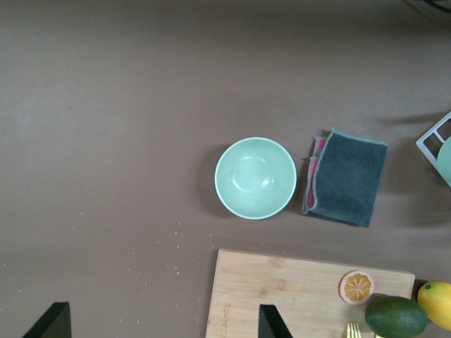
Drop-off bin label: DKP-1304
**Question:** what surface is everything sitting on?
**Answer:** It's all on a plain grey-brown surface with some small pale specks on it.

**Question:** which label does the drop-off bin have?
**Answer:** DKP-1304

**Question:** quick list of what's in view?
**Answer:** bowl, folded cloths, cutting board, citrus slice, avocado, lemon, fork, part of a rack, gripper fingers

**Question:** Width across the object at (255, 178), please.
**Answer:** 4.7 inches.

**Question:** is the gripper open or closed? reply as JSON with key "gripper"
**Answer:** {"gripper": "open"}

